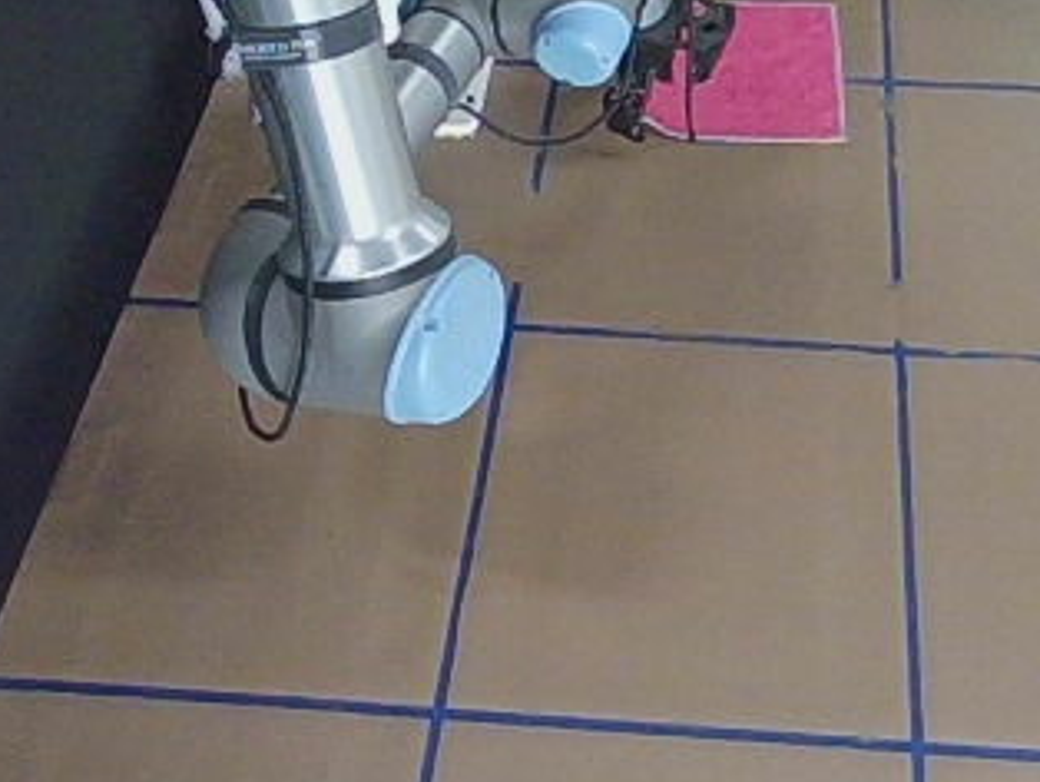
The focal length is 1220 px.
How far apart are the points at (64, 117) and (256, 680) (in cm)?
64.7
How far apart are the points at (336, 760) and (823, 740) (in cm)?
40.1
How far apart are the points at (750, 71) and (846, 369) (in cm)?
44.1
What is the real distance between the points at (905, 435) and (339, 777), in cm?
59.6
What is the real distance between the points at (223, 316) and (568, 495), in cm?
39.8
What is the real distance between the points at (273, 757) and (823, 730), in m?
0.453
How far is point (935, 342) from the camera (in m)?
1.250
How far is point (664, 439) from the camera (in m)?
1.183
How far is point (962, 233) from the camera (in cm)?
133.5
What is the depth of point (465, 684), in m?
1.041
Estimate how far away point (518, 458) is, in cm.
116.7
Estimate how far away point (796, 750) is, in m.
1.006
